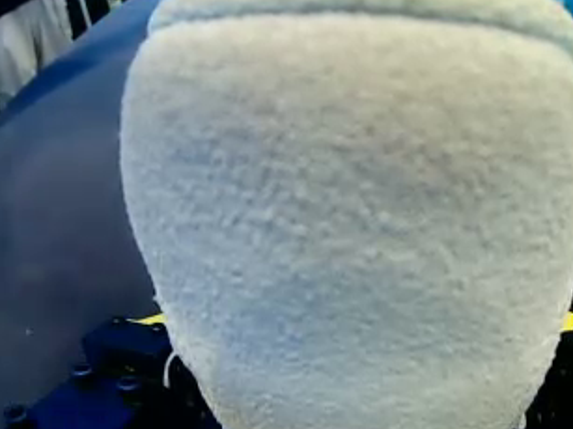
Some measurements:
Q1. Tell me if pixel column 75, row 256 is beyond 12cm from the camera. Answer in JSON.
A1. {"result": true}

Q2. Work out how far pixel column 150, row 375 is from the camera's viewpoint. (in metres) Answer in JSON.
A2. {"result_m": 0.075}

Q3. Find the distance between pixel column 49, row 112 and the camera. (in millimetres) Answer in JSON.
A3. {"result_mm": 313}

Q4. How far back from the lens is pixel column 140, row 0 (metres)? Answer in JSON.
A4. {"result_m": 0.564}

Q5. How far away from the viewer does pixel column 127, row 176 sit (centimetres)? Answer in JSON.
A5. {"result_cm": 5.5}

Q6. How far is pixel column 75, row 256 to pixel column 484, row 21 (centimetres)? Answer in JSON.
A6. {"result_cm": 20.2}

